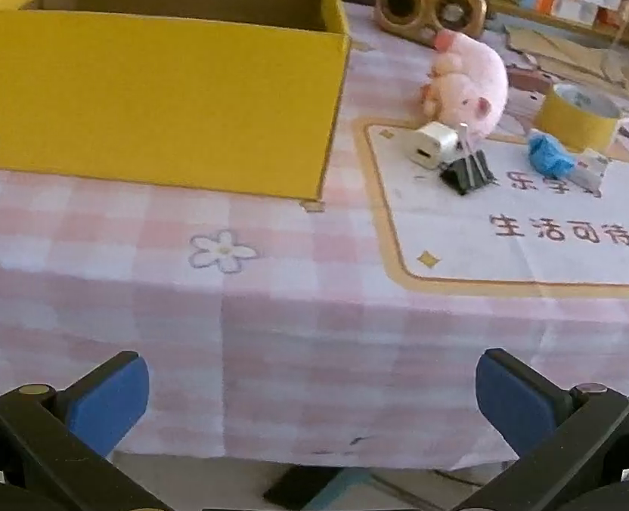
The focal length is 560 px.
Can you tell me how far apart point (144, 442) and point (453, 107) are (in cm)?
36.1

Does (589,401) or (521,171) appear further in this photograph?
(521,171)

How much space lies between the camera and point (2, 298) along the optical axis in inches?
11.85

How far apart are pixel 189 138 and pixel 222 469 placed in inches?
30.35

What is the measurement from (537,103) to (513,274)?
0.317 m

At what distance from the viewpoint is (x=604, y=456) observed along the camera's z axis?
3.04 inches

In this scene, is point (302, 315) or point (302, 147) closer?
point (302, 315)

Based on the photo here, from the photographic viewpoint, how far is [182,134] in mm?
335

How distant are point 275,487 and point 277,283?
29.58 inches

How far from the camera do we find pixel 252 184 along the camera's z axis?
1.186ft

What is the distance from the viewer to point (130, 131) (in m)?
0.332

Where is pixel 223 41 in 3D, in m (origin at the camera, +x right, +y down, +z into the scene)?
(-0.051, -0.118, 0.295)

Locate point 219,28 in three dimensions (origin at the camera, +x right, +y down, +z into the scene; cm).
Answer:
(-5.2, -12.4, 28.9)

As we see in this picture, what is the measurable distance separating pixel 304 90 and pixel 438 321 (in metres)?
0.155

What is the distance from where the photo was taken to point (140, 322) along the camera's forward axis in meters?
0.314

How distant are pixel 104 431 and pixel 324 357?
9.26 inches

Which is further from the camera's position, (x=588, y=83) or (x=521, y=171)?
(x=588, y=83)

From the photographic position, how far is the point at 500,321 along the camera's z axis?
32.4 centimetres

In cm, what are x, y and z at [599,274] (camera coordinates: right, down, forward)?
(20.2, 1.5, 36.6)

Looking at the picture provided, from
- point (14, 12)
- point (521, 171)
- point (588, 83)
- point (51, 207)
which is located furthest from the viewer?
point (588, 83)

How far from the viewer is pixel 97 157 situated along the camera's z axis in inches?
13.52

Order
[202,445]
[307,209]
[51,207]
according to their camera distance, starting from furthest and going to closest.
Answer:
[202,445] > [307,209] > [51,207]

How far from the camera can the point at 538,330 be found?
33.0 cm
